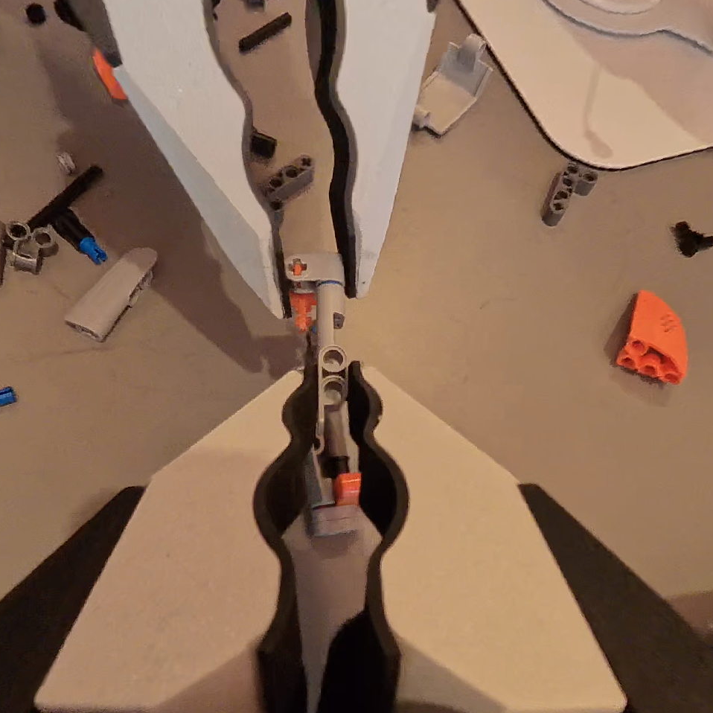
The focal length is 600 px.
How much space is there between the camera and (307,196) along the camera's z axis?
25.2cm

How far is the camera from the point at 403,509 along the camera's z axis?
0.088 m

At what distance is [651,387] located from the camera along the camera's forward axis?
0.235 metres

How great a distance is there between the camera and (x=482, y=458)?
100 mm

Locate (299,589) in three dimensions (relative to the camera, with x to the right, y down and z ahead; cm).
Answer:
(-1.8, 7.3, 17.7)

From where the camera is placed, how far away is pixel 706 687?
64 millimetres

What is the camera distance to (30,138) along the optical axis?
243 millimetres

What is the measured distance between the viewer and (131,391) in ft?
0.653

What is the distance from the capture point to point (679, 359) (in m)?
0.225

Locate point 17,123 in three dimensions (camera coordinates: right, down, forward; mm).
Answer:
(-135, -90, 245)

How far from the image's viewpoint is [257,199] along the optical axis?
0.139m
